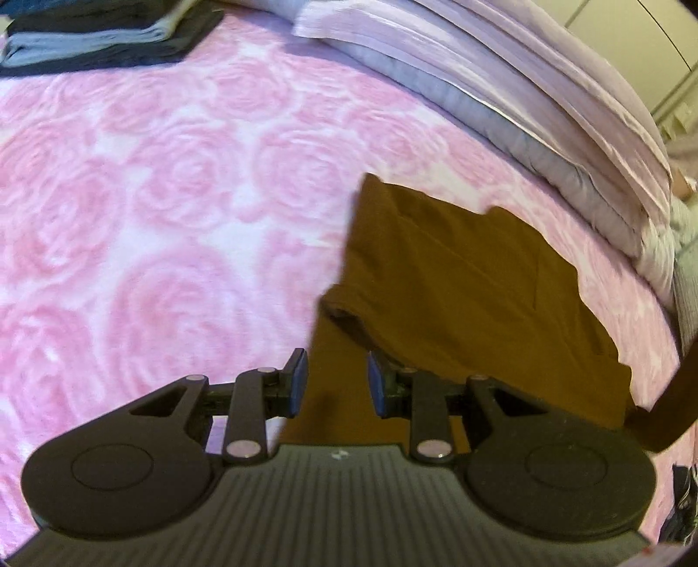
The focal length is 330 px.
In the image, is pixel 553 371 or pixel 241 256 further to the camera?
pixel 553 371

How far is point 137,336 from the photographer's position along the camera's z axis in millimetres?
187

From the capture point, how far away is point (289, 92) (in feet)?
1.173

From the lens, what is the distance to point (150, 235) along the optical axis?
22.2 cm

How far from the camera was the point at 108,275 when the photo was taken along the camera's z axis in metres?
0.196

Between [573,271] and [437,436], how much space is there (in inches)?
18.14

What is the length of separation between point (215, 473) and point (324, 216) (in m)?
0.252

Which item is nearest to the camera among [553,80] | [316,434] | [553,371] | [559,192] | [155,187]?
[316,434]

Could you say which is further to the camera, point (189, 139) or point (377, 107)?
point (377, 107)

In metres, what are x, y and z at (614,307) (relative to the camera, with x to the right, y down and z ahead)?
(0.497, 0.047, 0.429)

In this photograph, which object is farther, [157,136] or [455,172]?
[455,172]

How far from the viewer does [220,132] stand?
293 mm

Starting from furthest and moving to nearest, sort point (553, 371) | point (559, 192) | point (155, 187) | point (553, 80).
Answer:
point (559, 192) > point (553, 80) > point (553, 371) > point (155, 187)

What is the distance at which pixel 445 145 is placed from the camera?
16.20 inches

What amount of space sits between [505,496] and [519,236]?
39.4 cm

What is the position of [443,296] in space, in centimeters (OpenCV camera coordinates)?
(9.4, 1.3, 27.7)

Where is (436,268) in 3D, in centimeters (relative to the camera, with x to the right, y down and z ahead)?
(9.1, -1.1, 28.8)

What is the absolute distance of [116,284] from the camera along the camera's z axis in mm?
196

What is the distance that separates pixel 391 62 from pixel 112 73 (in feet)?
1.310

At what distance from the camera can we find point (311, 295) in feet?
0.815

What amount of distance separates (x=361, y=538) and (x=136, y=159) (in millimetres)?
318

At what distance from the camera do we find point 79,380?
0.156m

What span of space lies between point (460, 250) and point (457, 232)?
0.022 metres
